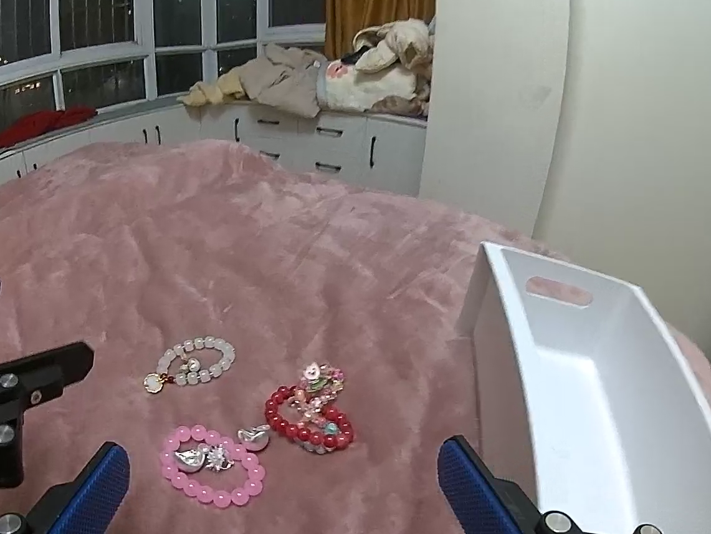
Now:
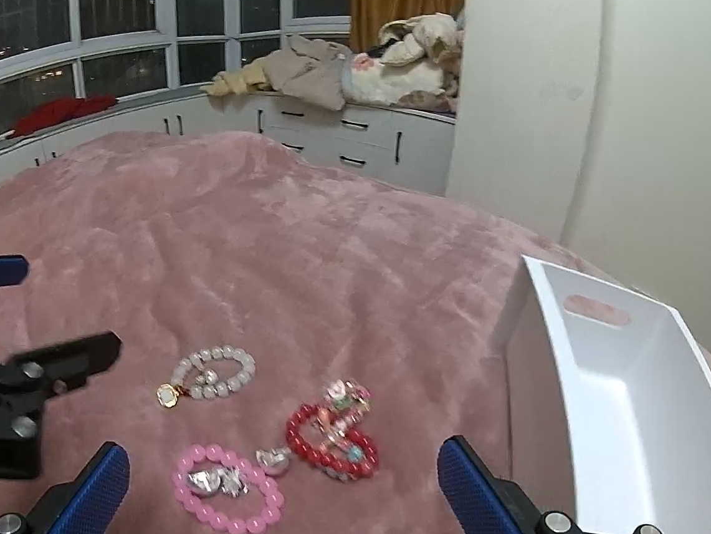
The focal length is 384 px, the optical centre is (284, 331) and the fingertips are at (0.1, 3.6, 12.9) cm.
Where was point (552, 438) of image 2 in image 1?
[512, 409]
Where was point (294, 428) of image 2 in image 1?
[273, 408]
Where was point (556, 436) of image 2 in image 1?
[516, 407]
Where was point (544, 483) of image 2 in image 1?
[508, 453]
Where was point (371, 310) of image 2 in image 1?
[342, 301]
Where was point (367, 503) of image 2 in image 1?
[343, 472]
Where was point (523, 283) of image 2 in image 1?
[483, 268]
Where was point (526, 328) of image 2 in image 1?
[488, 310]
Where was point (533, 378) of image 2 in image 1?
[495, 356]
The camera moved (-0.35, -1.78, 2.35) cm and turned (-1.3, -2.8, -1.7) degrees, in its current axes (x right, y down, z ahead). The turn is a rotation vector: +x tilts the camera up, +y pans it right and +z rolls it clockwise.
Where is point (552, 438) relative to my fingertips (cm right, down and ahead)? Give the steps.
In image 1: (512, 409)
Lens distortion: too large to triangulate
Estimated depth ≈ 16.5 cm
Right of the camera ≈ 14.6 cm
Down from the camera ≈ 5.8 cm
From the fingertips = (right, down, depth) − fingertips = (14.6, 5.8, 16.5) − (0.1, 3.6, 12.9) = (14.5, 2.2, 3.6) cm
Is that point where the fingertips would close? no
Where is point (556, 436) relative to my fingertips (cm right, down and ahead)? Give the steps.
In image 1: (516, 407)
Lens distortion: too large to triangulate
Estimated depth ≈ 15.9 cm
Right of the camera ≈ 14.4 cm
Down from the camera ≈ 5.5 cm
From the fingertips = (right, down, depth) − fingertips = (14.4, 5.5, 15.9) − (0.1, 3.6, 12.9) = (14.3, 1.9, 3.0) cm
Is that point where the fingertips would close? no
